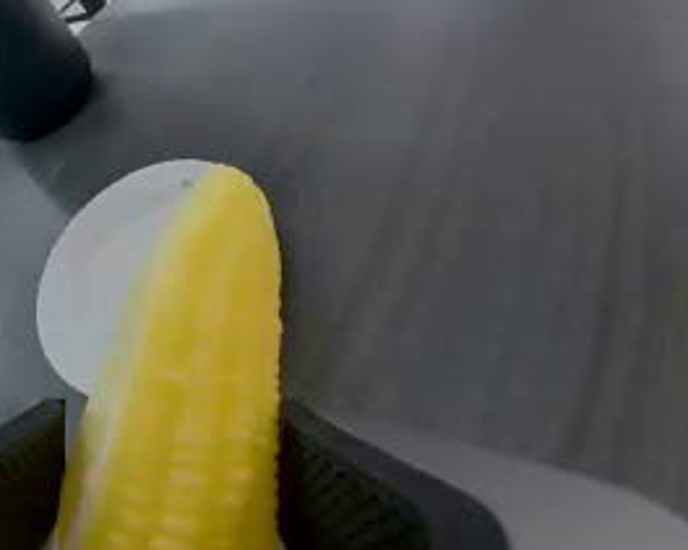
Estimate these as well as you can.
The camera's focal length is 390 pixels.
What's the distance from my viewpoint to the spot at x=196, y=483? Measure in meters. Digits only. 0.07
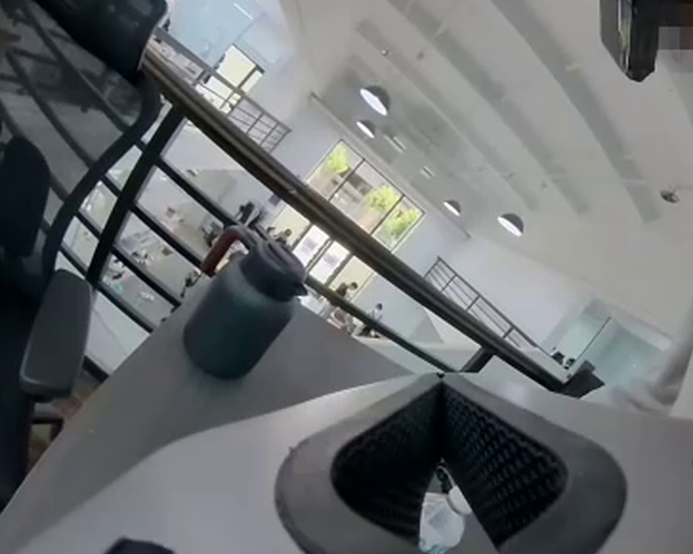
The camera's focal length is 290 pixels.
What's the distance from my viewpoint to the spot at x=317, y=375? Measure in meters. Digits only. 0.64
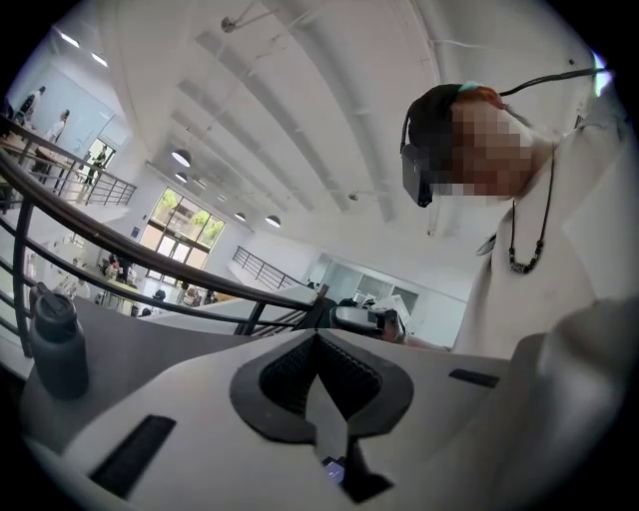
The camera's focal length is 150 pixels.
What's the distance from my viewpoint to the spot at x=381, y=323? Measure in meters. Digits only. 0.26
